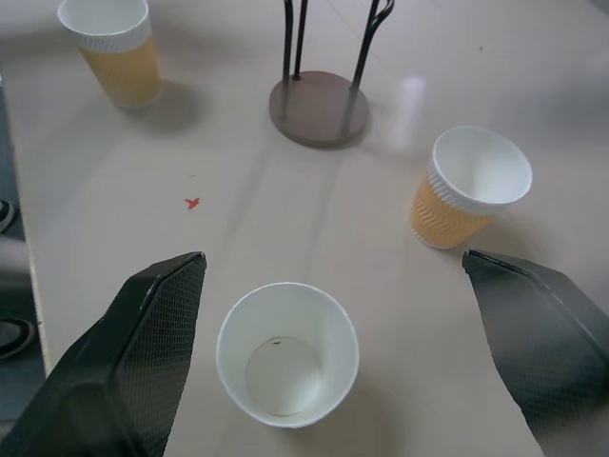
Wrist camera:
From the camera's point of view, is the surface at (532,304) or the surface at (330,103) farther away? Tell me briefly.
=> I'd go with the surface at (330,103).
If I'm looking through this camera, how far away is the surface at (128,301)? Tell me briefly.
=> Depth: 7.0 cm.
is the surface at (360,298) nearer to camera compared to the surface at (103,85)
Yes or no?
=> yes
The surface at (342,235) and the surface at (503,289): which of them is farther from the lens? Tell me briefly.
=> The more distant is the surface at (342,235).
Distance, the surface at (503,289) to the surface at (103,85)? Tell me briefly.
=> It comes to 38.8 cm.
